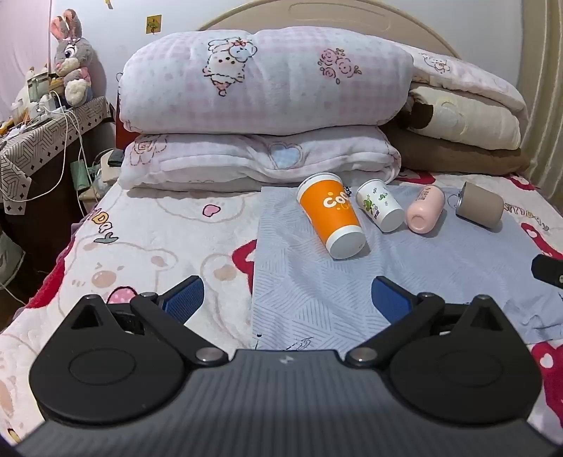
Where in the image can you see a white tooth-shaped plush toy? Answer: This photo doesn't show any white tooth-shaped plush toy.
At which pixel can you see a taupe cup, and how far away, in centimeters? Answer: column 480, row 206, 43.5 cm
What's the camera depth reading for pixel column 409, row 330? Reply in plain English. Answer: The scene depth at pixel column 409, row 330 is 6.7 cm.
depth of the pink cup
Reply in plain English. Answer: From the viewpoint of this photo, the pink cup is 41.7 cm away.
